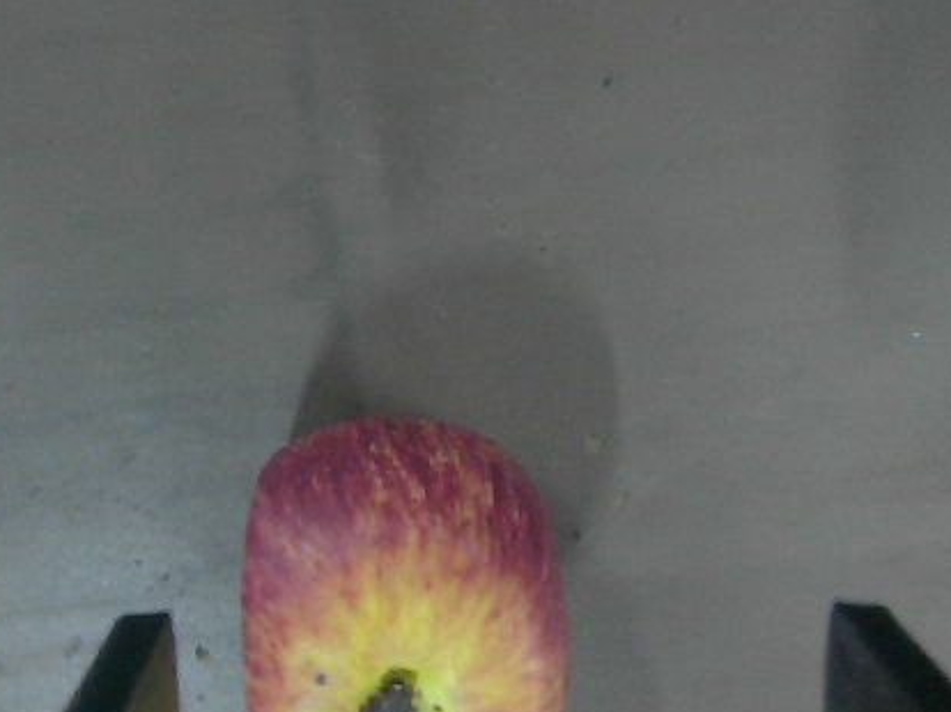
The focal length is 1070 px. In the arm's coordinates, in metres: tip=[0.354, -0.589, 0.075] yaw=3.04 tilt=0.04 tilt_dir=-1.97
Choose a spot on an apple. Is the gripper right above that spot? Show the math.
Apple: pixel (403, 596)
Spot straight below the gripper: (489, 604)
Gap right in the picture ~ -0.013 m
Gap up in the picture ~ 0.002 m
Picture right, in the arm's axes = (cos(yaw), sin(yaw)) = (cos(3.04), sin(3.04)) = (-0.995, 0.101)
Picture up, in the arm's axes = (-sin(yaw), cos(yaw)) = (-0.101, -0.995)
Move = gap right * picture right + gap up * picture up = -0.013 * (-0.995, 0.101) + 0.002 * (-0.101, -0.995) = (0.013, -0.003) m
Target = tip + move = (0.354, -0.589) + (0.013, -0.003) = (0.367, -0.592) m
Distance to move = sqrt(0.013**2 + (-0.003)**2) = 0.013 m
Lined up (within 0.02 m)? 0.013 < 0.02, so yes
